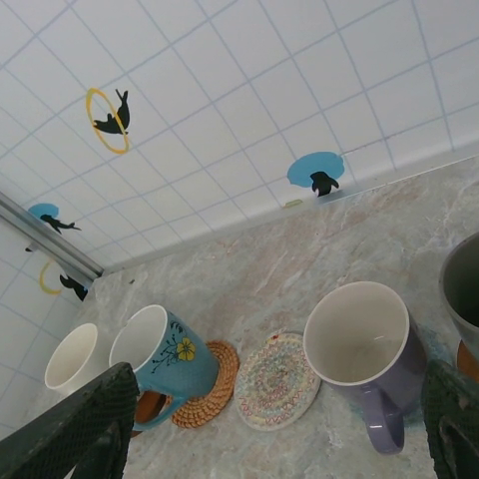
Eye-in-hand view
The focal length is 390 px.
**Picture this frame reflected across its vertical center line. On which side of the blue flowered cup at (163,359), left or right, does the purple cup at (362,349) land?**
left

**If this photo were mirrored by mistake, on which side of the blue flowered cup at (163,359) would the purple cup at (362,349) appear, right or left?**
left

